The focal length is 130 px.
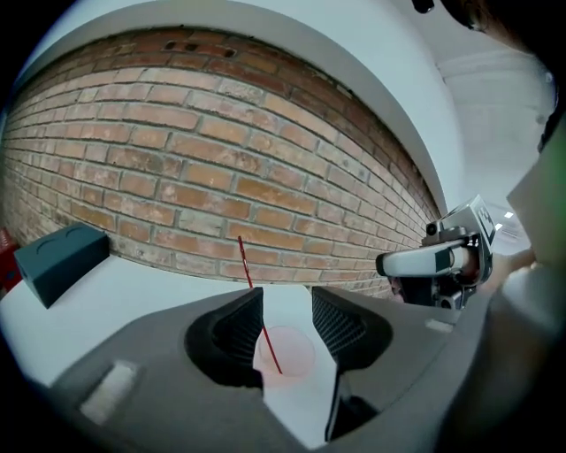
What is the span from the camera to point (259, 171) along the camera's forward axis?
1.024 ft

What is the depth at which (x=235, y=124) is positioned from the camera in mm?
262

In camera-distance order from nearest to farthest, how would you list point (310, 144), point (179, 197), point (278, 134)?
point (179, 197)
point (278, 134)
point (310, 144)

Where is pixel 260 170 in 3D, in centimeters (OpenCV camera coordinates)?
(-5.8, -13.4, 31.3)

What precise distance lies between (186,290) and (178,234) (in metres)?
0.14

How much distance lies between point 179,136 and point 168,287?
361 millimetres

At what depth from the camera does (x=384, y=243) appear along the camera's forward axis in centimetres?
59.2

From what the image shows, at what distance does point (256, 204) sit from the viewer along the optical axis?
0.33m

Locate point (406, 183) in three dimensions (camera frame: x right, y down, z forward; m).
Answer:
(0.647, -0.218, 0.545)

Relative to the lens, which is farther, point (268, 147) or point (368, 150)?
point (368, 150)

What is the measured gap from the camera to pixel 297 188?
14.10 inches

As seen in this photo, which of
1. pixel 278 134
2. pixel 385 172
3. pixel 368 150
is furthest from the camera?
pixel 385 172

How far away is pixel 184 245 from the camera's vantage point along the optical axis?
295 mm

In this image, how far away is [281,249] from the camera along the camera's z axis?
39.3 centimetres

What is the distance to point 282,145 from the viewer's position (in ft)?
1.02

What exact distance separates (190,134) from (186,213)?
18.6cm

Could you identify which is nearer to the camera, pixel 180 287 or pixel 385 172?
pixel 180 287

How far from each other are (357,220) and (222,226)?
0.46m

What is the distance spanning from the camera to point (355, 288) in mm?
617

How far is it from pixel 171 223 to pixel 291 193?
1.048ft

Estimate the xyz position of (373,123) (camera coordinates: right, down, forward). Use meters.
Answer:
(0.343, -0.390, 0.382)

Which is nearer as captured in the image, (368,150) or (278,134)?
(278,134)

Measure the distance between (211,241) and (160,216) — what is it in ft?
0.47
